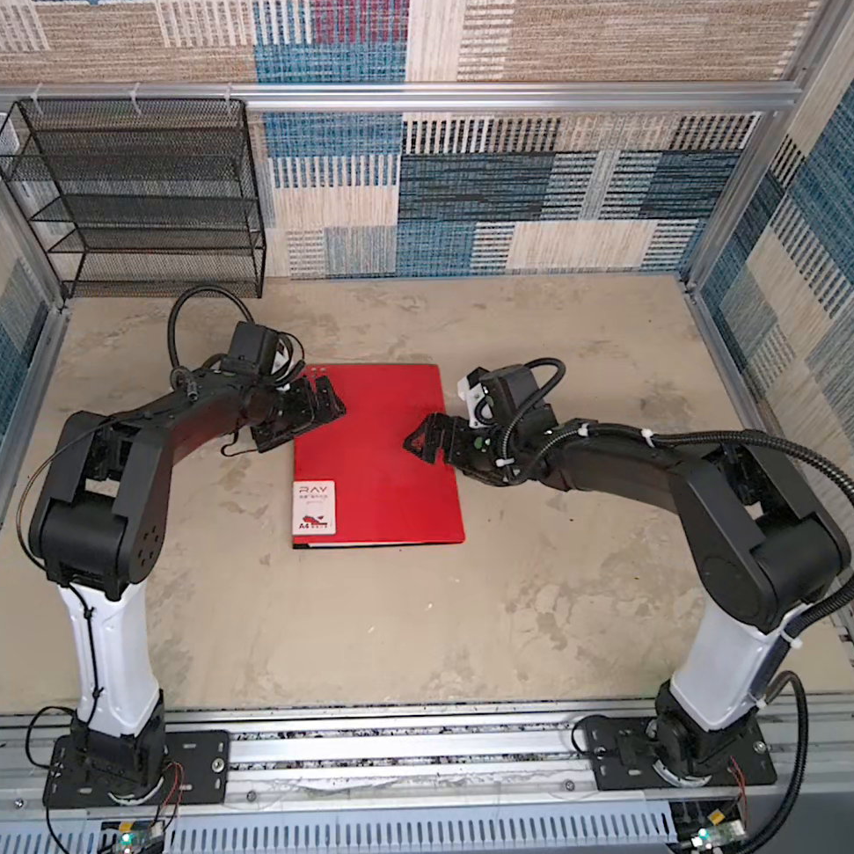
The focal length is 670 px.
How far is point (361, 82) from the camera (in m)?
0.96
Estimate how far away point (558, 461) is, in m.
0.70
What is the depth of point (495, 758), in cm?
76.8
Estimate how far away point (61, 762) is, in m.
0.75
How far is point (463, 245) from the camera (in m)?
1.22
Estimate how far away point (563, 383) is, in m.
0.81
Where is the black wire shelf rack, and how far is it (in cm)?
(125, 198), 112.3 cm
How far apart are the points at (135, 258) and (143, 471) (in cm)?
76.1
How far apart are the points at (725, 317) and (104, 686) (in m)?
1.13
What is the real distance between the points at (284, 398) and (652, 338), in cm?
67.3
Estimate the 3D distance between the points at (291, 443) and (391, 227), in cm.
43.7
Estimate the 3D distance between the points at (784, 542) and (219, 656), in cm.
63.8
